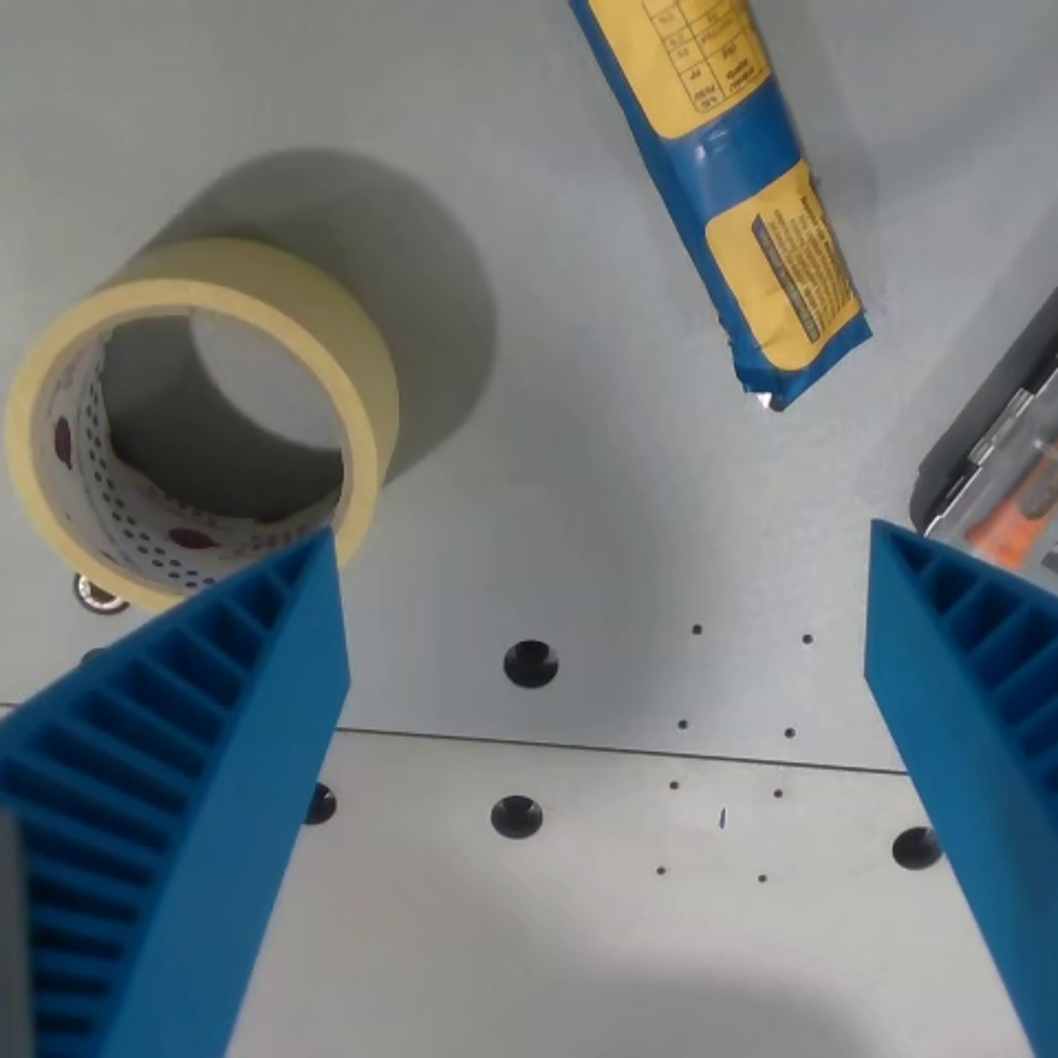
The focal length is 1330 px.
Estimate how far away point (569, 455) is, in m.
0.399
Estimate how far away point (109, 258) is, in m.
0.371
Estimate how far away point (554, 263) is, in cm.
37.4
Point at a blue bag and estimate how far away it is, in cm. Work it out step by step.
Position in the image: (721, 188)
Edge pixels: (668, 209), (801, 149)
Size in the image = sqrt((801 - 668)^2 + (209 - 149)^2) = 146 px
Real size ≈ 3.7 cm
Distance from the camera = focal length * real size / size in the image = 1330 * 3.7 / 146 = 33.7 cm
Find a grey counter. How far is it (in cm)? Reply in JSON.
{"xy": [563, 530], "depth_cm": 41.0}
